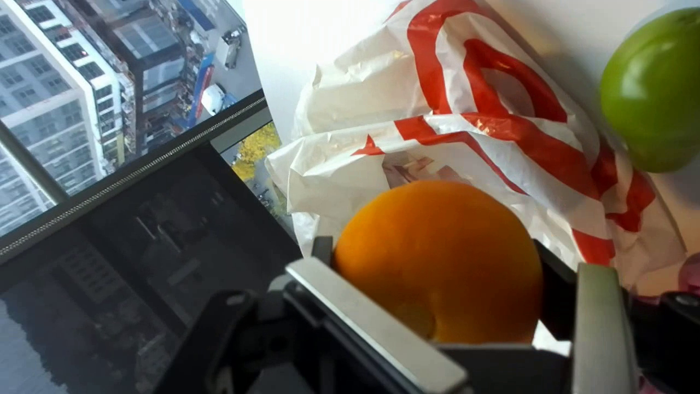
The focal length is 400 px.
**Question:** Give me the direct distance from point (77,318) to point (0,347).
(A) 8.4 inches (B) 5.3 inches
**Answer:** (B) 5.3 inches

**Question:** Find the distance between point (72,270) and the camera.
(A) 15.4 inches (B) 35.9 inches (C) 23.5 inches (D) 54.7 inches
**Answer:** (B) 35.9 inches

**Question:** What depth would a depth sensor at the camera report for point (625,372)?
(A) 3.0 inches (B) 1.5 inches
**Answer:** (A) 3.0 inches

